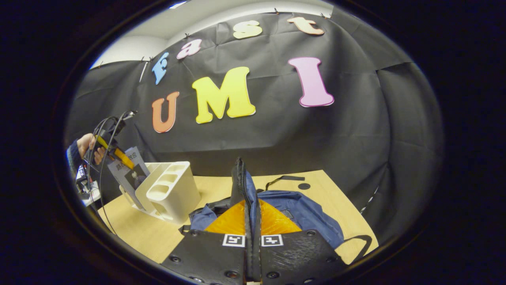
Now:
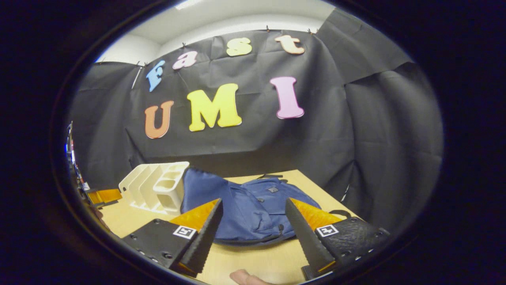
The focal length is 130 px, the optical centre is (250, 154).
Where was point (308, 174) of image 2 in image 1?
[333, 177]
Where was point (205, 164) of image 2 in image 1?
[214, 161]
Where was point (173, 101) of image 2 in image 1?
[178, 91]
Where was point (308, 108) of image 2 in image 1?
[338, 95]
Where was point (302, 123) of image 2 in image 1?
[330, 113]
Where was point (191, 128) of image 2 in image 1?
[198, 120]
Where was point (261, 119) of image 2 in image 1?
[279, 108]
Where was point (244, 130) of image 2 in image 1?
[258, 122]
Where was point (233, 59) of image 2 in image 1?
[242, 41]
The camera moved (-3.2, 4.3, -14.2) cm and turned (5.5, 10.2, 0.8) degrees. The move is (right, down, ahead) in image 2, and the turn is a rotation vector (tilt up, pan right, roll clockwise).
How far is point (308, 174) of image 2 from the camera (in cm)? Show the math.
In image 1: (333, 177)
Lens distortion: too large to triangulate
Depth ~ 79.1 cm
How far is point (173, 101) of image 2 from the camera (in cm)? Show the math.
In image 1: (178, 91)
Lens distortion: too large to triangulate
Depth ~ 77.4 cm
